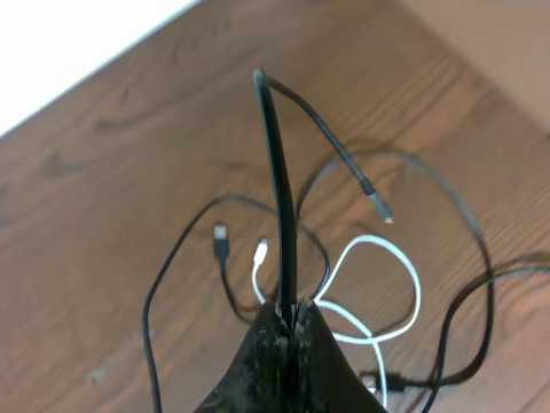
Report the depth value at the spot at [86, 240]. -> Looks like 41.9 cm.
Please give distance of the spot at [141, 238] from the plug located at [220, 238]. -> My estimate is 8.9 cm.
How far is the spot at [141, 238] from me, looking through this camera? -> 41.4 cm.
